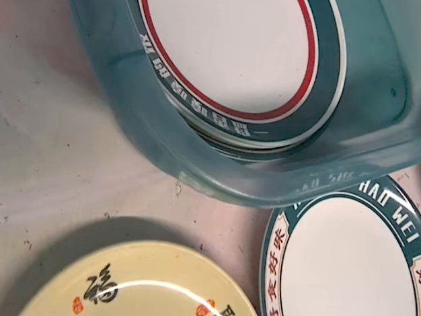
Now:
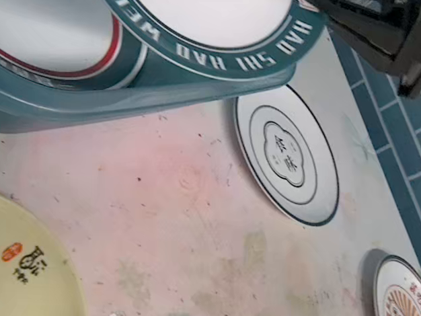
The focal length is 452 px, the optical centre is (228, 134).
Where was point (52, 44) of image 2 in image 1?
[248, 78]
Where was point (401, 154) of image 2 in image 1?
out of view
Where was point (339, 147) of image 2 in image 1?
out of view
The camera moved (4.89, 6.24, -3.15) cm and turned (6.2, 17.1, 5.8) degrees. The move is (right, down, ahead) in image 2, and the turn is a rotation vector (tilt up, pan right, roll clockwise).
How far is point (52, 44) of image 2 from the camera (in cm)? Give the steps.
Same point in image 1: (248, 78)
Lens distortion: small, but non-square pixels can throw off triangulation
Depth by eye ~ 32.9 cm
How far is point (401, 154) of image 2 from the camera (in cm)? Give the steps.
Same point in image 1: out of view, so can't triangulate
Depth by eye ~ 79.7 cm
